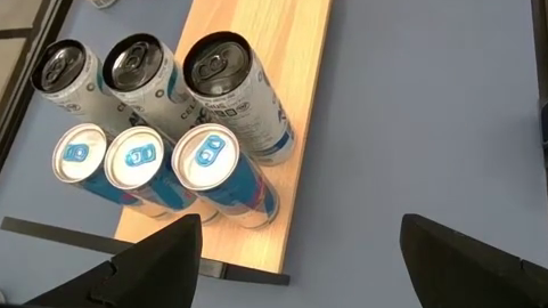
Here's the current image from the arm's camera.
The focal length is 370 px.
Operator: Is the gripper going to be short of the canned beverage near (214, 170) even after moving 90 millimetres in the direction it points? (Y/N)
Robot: Y
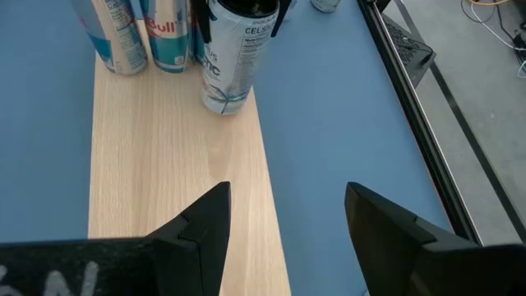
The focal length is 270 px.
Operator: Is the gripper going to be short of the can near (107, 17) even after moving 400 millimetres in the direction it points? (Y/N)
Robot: N
